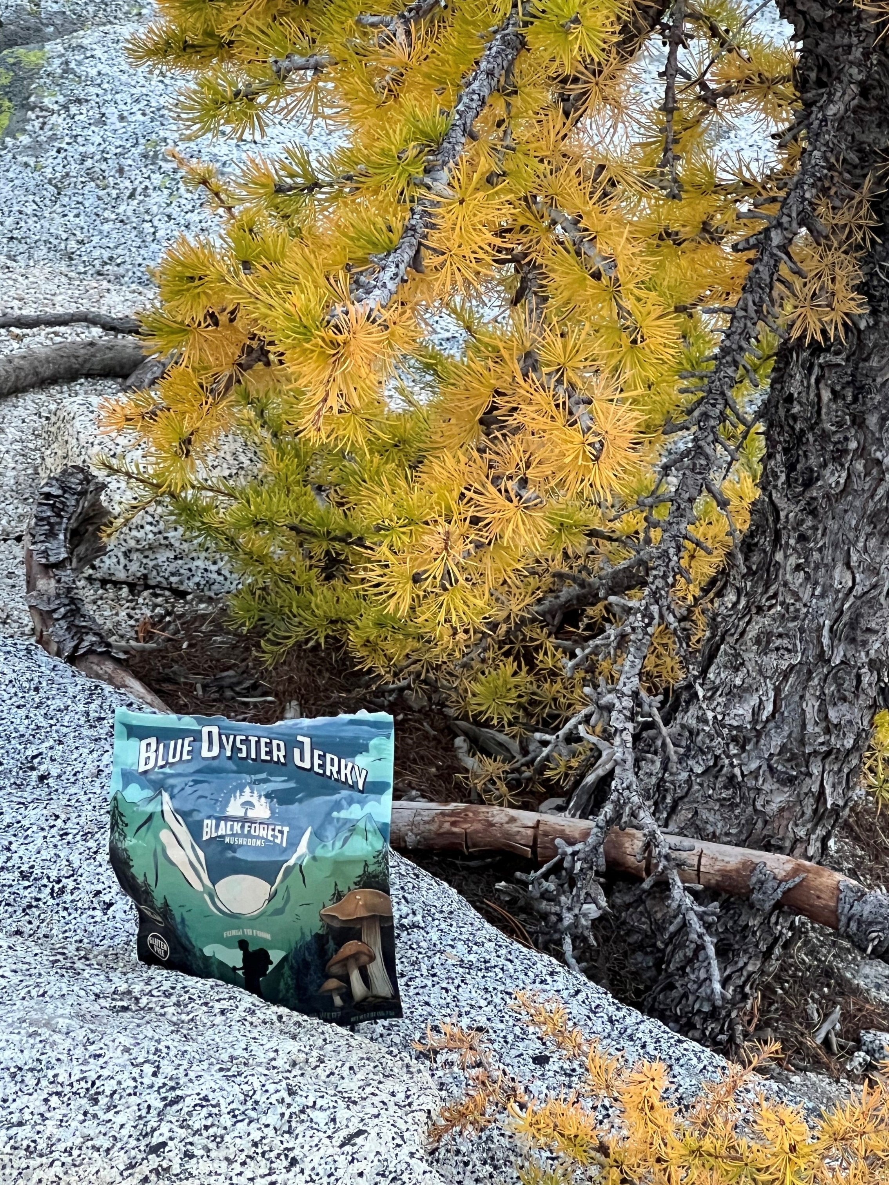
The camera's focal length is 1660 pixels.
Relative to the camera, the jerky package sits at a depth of 41.9 inches.
